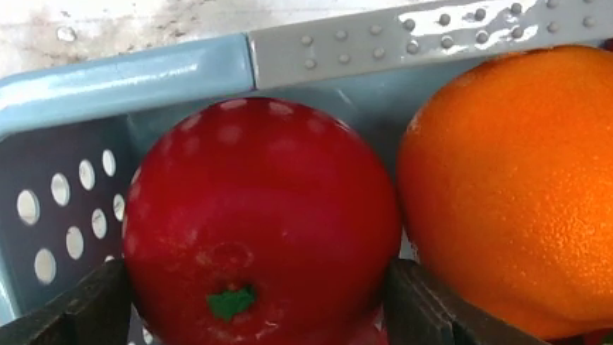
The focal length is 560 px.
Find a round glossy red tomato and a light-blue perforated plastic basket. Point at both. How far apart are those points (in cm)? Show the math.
Round glossy red tomato: at (262, 226), depth ≈ 12.4 cm
Light-blue perforated plastic basket: at (51, 143), depth ≈ 14.1 cm
Difference across the image ≈ 5.8 cm
Depth difference = 14.1 − 12.4 = 1.7 cm
Total distance = √(difference across the image² + depth difference²) = √(5.8² + 1.7²) = 6.0 cm
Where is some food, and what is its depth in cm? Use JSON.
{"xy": [544, 209], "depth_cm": 11.7}
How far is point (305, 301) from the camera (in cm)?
12.8
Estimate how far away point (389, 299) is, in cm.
13.5
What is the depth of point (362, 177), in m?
0.135
